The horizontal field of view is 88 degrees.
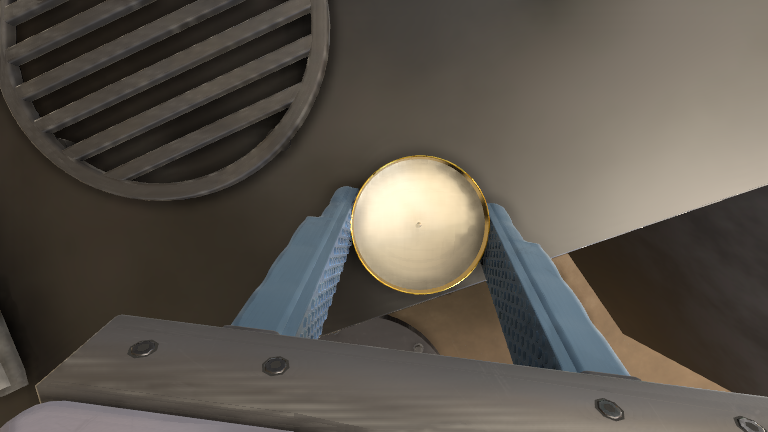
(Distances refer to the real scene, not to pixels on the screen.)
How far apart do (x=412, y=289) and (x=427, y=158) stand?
6.2 centimetres

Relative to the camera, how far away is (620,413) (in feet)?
0.222

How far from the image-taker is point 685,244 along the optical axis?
1.665ft

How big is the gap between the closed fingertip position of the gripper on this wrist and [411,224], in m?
0.020

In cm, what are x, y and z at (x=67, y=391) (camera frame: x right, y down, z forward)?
(-4.9, 2.7, 6.2)

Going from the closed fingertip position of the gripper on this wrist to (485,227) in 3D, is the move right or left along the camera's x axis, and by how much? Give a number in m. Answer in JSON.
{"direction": "right", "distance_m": 0.030}

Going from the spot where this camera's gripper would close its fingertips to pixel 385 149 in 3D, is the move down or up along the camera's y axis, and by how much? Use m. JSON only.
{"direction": "up", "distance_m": 0.037}

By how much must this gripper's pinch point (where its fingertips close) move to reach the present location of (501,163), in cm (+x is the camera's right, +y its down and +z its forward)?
(4.7, -2.9, 1.1)

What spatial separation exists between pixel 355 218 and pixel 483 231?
0.060m

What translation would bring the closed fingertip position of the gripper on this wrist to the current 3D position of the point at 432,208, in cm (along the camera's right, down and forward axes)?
(0.5, -0.4, -2.0)

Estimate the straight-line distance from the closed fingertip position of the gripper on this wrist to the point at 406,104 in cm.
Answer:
6.4

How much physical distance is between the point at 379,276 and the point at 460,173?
6.2 centimetres

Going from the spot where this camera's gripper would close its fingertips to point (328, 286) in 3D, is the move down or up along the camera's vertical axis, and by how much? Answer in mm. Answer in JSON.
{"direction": "down", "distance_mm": 24}

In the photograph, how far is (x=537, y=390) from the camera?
71mm

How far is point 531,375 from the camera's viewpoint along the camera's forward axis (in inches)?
2.93

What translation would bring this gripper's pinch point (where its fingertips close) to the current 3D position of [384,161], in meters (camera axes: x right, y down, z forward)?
(-0.017, -0.031, 0.013)

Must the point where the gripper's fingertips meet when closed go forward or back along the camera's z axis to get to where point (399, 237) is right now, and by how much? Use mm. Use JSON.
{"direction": "back", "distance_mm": 19}

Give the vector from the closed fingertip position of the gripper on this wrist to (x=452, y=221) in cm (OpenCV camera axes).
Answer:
(1.5, 0.2, -2.0)

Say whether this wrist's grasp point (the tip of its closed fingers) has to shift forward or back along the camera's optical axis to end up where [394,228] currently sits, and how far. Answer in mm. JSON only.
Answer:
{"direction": "back", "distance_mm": 19}

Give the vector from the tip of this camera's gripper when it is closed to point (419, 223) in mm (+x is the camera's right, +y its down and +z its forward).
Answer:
(-1, 3, -27)
